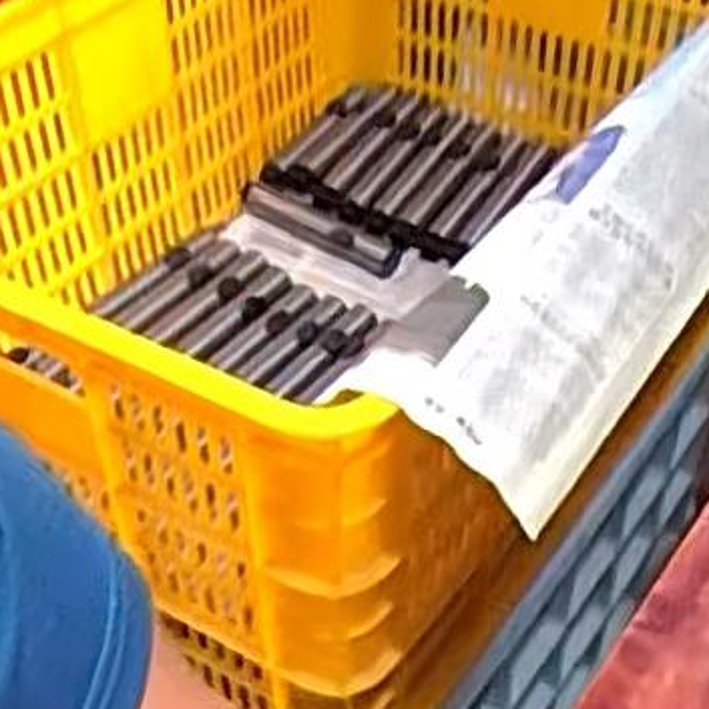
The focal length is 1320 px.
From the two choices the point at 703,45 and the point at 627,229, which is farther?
the point at 703,45

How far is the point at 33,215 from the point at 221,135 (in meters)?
0.190

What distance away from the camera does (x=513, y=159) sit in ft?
3.595

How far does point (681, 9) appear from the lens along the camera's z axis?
1040 mm

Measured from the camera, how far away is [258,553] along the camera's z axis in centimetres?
66.1

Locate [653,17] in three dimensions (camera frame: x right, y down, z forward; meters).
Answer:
(0.238, -0.267, 1.070)

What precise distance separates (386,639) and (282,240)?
1.530 feet

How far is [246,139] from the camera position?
1.088 m

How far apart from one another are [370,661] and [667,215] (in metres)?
0.290

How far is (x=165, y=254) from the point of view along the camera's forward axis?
40.27 inches

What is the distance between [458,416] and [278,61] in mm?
585

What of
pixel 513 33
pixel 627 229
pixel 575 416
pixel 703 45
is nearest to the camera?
pixel 575 416

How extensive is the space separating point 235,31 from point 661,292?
0.527m

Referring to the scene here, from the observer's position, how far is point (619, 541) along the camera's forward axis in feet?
3.560

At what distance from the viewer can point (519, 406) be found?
596 mm

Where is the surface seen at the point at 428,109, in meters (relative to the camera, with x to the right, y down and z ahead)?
(0.065, -0.211, 1.164)

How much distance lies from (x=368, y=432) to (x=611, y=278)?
164 mm

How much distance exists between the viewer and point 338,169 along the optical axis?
3.862ft

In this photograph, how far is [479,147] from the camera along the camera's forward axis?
1.100 metres

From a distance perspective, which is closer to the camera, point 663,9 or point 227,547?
point 227,547

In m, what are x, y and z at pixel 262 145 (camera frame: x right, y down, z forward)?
(-0.076, -0.171, 1.108)

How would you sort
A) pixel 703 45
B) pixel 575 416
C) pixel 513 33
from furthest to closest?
1. pixel 513 33
2. pixel 703 45
3. pixel 575 416

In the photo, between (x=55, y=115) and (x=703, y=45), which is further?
(x=55, y=115)
